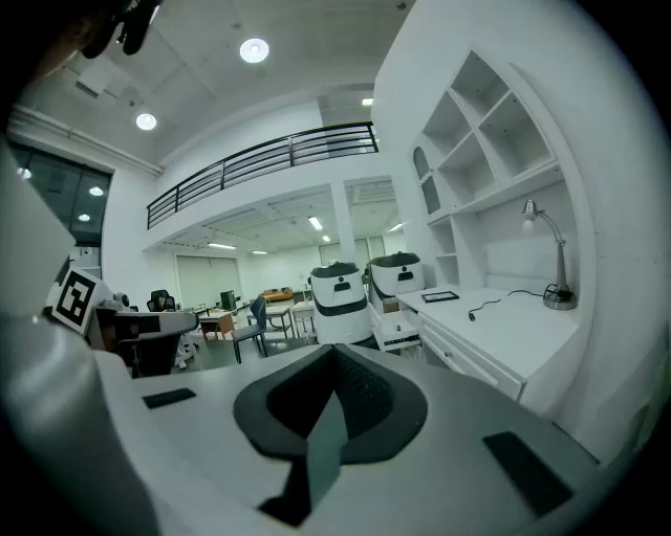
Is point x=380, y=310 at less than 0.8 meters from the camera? no
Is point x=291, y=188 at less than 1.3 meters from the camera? no
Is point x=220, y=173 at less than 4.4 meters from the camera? yes
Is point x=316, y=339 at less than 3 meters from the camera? yes
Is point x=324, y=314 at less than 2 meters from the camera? yes
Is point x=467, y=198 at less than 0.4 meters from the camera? no
